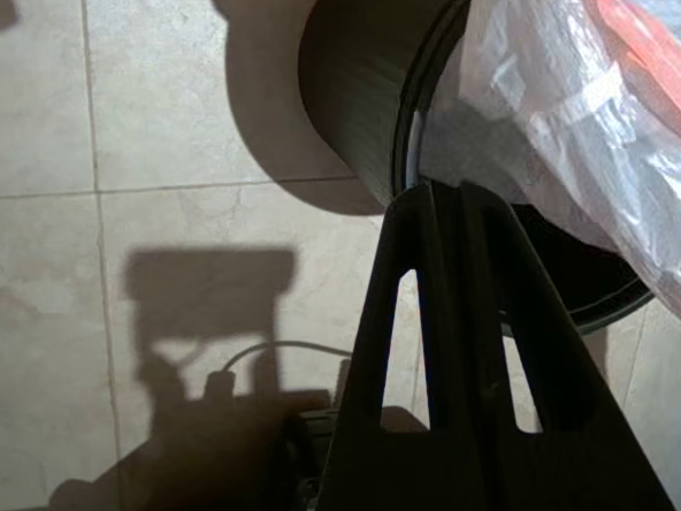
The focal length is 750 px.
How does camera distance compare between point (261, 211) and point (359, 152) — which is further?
point (261, 211)

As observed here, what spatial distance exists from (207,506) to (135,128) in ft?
1.242

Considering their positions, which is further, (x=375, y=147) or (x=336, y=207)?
(x=336, y=207)

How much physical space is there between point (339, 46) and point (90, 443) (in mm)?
428

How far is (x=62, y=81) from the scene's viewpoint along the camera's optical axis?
56.7 cm

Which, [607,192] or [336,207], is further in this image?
[336,207]

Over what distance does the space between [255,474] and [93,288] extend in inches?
10.34

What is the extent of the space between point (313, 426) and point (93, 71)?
0.356 metres

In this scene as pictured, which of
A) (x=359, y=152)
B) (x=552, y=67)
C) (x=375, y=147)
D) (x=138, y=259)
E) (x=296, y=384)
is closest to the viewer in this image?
(x=552, y=67)

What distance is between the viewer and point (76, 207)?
0.605 m

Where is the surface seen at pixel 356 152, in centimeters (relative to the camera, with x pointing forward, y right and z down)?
(49.4, 1.1, -6.9)

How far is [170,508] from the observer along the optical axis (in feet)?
2.447

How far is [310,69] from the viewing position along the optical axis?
0.578 meters

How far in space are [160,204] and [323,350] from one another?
8.60 inches

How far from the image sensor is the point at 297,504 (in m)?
0.543

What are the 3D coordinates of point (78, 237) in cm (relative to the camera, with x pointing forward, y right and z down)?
(61.5, -21.2, -1.5)

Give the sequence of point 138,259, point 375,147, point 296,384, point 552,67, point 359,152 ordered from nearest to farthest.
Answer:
point 552,67
point 375,147
point 359,152
point 138,259
point 296,384

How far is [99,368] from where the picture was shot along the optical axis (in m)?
0.665

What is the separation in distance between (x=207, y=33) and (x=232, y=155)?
0.100 meters

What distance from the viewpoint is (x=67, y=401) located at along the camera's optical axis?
0.667 meters

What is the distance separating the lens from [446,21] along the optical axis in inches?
14.12

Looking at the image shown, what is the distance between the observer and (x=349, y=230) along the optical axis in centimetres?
68.9

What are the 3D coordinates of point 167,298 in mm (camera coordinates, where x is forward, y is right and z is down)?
(659, -150, 37)
